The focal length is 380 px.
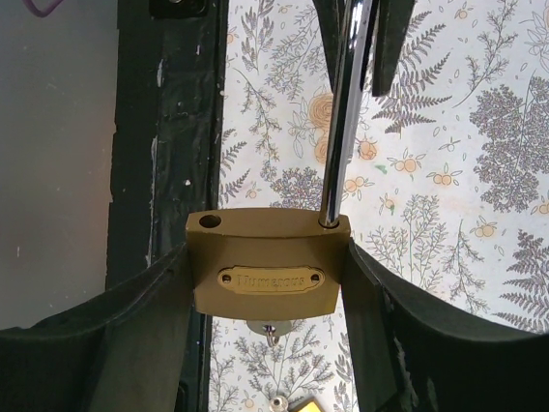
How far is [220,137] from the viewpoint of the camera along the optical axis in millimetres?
417

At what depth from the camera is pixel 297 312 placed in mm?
150

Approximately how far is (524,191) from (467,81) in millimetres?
118

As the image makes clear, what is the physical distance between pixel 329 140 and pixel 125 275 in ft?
1.235

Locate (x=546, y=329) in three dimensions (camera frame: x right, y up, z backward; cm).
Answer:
(24.9, -11.3, -34.6)

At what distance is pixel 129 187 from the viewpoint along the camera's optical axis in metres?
0.432

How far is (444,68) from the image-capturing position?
37.0 centimetres

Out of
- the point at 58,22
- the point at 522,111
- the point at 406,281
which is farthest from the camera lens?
the point at 58,22

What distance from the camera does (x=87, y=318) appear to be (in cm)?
7.7

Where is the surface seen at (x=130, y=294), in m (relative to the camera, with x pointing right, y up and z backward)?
(-0.035, -0.022, -0.093)

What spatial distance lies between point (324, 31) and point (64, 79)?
1.446ft

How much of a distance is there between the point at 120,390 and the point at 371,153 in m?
0.345

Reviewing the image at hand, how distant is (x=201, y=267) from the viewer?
0.136 m

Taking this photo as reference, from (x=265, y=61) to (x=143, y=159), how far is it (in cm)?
17.4

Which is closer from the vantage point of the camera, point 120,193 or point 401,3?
point 401,3

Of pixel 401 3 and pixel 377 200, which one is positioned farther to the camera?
pixel 377 200

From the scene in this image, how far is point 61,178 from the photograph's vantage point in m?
0.452

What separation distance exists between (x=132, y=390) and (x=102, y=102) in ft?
1.426

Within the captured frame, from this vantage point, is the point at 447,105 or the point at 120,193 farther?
the point at 120,193

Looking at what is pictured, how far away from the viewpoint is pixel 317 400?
0.384m

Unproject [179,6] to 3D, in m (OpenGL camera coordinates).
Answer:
(-0.107, 0.225, -0.423)

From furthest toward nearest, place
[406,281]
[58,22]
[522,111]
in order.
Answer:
[58,22] → [522,111] → [406,281]

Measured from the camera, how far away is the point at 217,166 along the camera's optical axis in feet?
1.367
